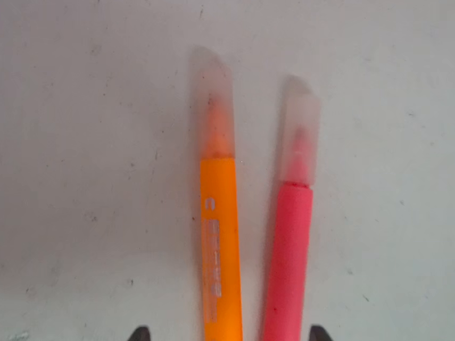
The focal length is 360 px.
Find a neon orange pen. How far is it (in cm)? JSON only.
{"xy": [220, 238], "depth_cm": 14.2}
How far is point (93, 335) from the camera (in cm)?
13.7
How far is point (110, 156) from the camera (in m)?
0.146
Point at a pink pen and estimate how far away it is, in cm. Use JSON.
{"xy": [287, 271], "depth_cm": 14.7}
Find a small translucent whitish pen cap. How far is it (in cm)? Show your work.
Position in the image: (298, 160)
Opposite edges: (296, 183), (304, 83)
Apparent span = √((304 − 296)² + (183 − 83)²) = 100 px
Actual span ≈ 4.5 cm
Distance from the camera = focal length × actual span ÷ apparent span = 360 × 4.5 ÷ 100 = 16.2 cm
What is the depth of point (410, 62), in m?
0.180
